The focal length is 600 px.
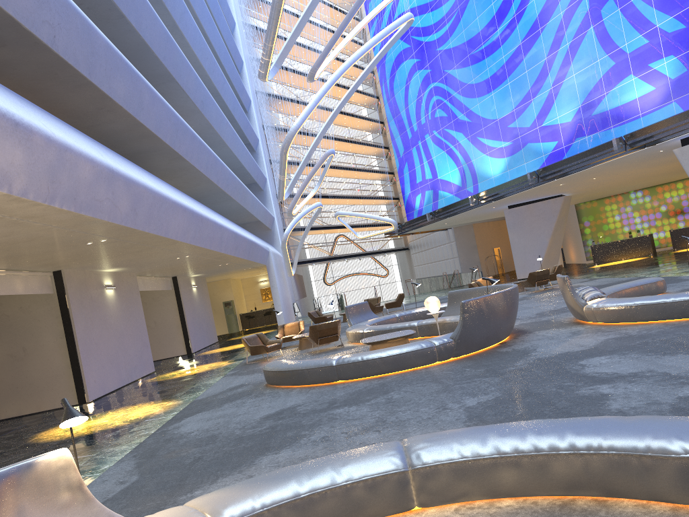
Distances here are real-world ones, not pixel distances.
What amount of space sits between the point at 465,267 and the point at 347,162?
14.9 metres

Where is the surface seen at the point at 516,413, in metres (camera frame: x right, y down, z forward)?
(1.80, 1.41, 6.23)

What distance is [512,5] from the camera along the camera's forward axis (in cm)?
2661

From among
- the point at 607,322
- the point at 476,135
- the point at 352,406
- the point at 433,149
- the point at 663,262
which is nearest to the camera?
the point at 352,406

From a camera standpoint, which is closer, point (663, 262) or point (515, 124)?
point (663, 262)

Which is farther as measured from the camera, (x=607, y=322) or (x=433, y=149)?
(x=433, y=149)

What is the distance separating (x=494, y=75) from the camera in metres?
28.8

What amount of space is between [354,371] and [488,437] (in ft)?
19.9

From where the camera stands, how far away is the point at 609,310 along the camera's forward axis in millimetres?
10698

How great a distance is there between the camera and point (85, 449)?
356 inches

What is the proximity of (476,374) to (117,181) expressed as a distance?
6.49 meters

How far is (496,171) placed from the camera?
1186 inches

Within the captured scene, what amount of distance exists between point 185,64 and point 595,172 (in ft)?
56.0

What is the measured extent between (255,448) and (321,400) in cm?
225

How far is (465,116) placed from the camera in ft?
105

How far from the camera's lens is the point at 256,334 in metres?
17.4

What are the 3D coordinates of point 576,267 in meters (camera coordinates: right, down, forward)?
(13.18, -0.64, 33.90)

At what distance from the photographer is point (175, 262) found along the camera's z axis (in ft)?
63.8

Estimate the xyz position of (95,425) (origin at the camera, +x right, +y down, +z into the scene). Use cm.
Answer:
(-470, 276, 1124)

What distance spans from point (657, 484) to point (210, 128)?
24.0 metres

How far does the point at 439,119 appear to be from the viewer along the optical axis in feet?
113

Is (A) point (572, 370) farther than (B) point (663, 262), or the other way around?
(B) point (663, 262)

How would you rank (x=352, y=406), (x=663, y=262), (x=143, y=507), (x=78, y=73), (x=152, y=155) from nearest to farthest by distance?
(x=143, y=507) < (x=352, y=406) < (x=78, y=73) < (x=152, y=155) < (x=663, y=262)
